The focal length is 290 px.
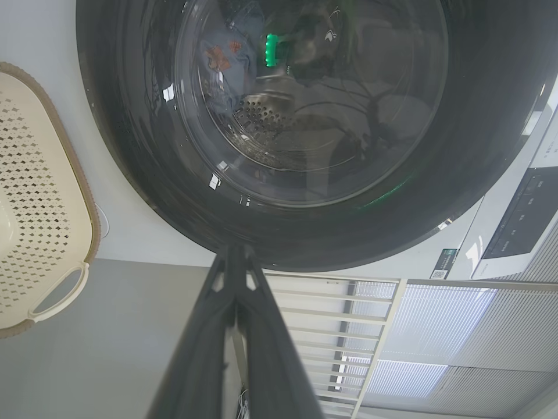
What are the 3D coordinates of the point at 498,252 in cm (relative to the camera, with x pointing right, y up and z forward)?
(31.2, -6.2, 43.6)

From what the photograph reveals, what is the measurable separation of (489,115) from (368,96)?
113 millimetres

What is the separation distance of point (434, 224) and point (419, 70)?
0.562ft

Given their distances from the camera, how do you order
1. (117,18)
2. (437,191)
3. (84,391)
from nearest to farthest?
1. (117,18)
2. (437,191)
3. (84,391)

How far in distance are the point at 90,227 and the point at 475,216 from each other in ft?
1.791

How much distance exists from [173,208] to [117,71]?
0.169 meters

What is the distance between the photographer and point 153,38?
10.42 inches

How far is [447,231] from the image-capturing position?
410 millimetres

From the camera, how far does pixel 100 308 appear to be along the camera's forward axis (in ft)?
1.936

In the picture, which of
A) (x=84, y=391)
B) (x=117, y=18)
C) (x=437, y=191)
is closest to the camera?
(x=117, y=18)

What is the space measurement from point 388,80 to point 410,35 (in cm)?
4.5

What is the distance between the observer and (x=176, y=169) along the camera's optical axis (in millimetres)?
338

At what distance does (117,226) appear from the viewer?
45.2 cm

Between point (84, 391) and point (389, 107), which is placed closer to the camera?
point (389, 107)

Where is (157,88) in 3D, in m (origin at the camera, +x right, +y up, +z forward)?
(-0.133, 0.133, 0.293)

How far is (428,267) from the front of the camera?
453 millimetres

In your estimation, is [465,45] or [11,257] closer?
[465,45]

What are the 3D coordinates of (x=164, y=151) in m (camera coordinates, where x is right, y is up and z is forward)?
(-0.136, 0.069, 0.325)

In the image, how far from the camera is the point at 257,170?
38.3cm

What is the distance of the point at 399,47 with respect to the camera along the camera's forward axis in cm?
29.7

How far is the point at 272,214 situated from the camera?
1.232ft

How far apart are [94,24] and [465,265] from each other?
1.843 feet
